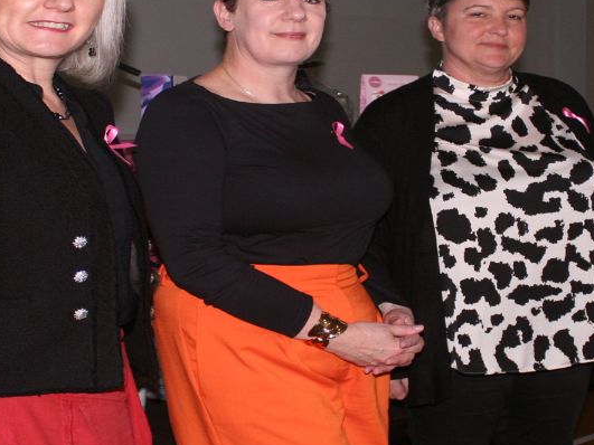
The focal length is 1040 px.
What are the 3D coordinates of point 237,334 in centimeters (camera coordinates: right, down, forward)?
(-10, 19, 174)

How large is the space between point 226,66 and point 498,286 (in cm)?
73

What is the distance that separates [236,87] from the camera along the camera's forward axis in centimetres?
184

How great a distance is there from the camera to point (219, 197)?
1695 millimetres

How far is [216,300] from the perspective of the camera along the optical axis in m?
1.69

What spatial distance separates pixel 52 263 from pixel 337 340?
21.9 inches

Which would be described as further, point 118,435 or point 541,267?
point 541,267

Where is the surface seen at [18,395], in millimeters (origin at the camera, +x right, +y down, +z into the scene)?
(-364, 226, 1398)

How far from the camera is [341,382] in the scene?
1864 millimetres

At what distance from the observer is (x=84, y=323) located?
1.44 meters

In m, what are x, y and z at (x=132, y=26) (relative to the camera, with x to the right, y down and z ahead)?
(-0.73, -0.88, 4.70)

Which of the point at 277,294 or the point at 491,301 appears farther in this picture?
the point at 491,301

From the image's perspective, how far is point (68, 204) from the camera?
1.42 meters

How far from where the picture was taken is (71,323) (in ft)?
4.70

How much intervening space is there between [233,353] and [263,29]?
0.56 m

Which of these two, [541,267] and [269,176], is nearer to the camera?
[269,176]

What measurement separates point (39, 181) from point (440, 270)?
97cm

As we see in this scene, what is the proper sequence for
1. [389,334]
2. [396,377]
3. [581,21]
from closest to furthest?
[389,334]
[396,377]
[581,21]

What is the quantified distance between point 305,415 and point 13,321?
57 cm

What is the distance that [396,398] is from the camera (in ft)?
7.12

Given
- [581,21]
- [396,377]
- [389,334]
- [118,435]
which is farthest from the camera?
[581,21]

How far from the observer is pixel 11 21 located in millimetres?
1455

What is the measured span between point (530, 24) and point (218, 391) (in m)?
5.25
